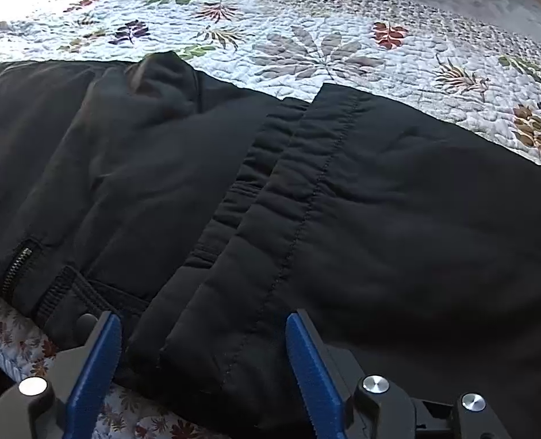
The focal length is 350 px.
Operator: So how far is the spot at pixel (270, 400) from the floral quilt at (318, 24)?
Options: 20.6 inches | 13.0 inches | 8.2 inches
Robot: 20.6 inches
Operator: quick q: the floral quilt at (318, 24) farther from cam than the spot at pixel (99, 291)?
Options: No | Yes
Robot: Yes
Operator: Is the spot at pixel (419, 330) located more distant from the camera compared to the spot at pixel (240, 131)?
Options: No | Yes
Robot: No
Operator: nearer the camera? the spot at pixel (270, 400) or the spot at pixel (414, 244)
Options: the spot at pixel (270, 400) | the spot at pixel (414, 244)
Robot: the spot at pixel (270, 400)
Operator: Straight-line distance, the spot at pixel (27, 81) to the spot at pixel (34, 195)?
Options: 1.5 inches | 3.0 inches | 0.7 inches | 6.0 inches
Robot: 6.0 inches
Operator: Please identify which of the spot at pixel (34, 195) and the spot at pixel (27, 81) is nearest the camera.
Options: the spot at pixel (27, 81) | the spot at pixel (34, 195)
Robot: the spot at pixel (34, 195)
